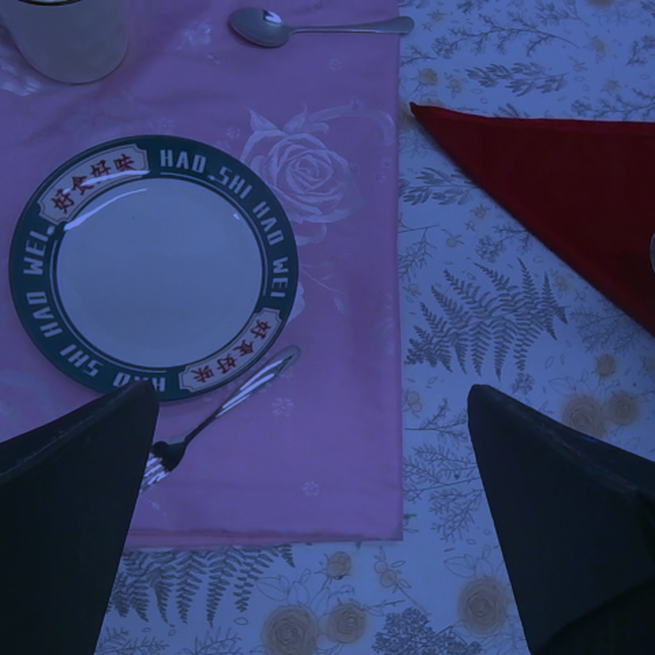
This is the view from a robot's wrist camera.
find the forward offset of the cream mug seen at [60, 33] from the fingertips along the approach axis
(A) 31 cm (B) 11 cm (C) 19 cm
A
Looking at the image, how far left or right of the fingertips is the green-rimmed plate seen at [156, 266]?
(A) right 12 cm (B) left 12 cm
B
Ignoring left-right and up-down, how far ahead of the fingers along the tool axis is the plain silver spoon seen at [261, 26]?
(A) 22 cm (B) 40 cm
B
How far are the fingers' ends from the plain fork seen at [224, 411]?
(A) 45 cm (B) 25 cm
B
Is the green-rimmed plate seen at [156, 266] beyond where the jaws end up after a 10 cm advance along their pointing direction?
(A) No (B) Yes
B
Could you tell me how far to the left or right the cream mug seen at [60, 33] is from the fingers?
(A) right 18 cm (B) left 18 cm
B
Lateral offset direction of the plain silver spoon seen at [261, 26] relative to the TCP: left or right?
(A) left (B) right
A
